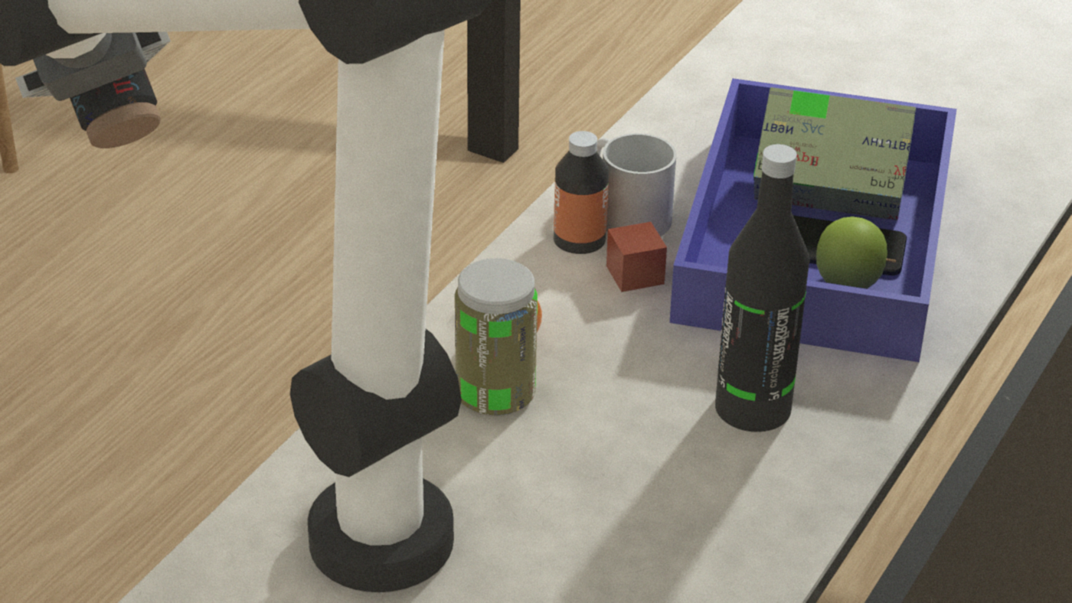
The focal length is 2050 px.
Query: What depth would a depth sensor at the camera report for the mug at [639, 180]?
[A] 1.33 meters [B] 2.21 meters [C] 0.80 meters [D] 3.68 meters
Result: B
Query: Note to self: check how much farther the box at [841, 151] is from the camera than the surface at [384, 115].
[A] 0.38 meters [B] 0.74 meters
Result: B
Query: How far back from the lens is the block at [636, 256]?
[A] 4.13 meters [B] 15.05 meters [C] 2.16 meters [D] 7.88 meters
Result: C
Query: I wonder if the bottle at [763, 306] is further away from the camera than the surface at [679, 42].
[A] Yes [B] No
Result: B
